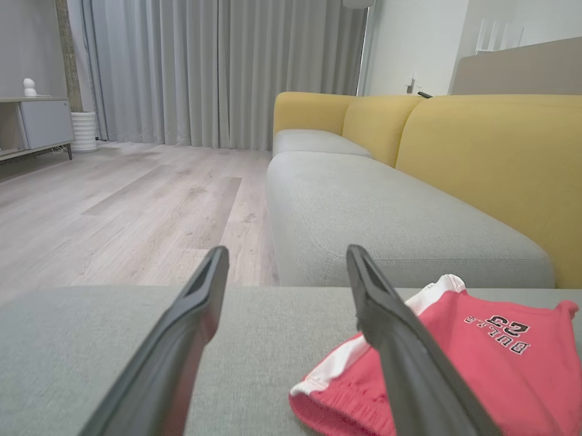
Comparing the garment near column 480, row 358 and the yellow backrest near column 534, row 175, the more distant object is the yellow backrest.
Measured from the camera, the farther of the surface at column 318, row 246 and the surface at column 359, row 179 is the surface at column 359, row 179.
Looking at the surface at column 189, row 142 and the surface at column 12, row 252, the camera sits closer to the surface at column 12, row 252.
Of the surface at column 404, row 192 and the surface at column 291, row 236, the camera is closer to the surface at column 291, row 236.
